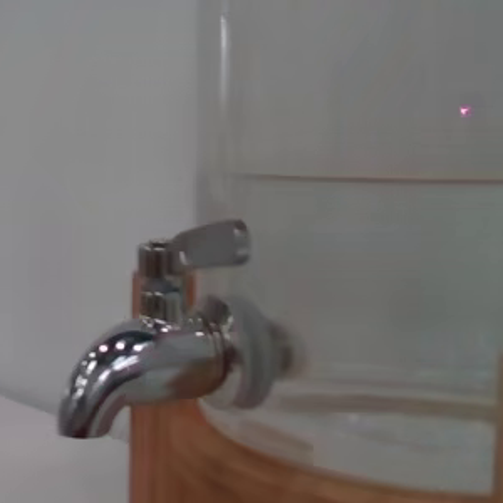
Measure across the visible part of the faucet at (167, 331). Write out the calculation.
Physical span: about 4.4 cm
Opposite edges: (150, 242), (181, 398)
Span in the image = sqrt((181 - 150)^2 + (398 - 242)^2) = 159 px
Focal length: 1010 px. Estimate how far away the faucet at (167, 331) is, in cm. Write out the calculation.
Distance from the camera = focal length * physical span / span in the image = 1010 * 4.4 / 159 = 27.9 cm
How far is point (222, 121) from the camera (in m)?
0.30
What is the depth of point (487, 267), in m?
0.27
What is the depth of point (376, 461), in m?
0.27
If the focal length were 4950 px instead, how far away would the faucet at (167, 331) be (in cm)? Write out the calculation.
Distance from the camera = focal length * physical span / span in the image = 4950 * 4.4 / 159 = 137.0 cm
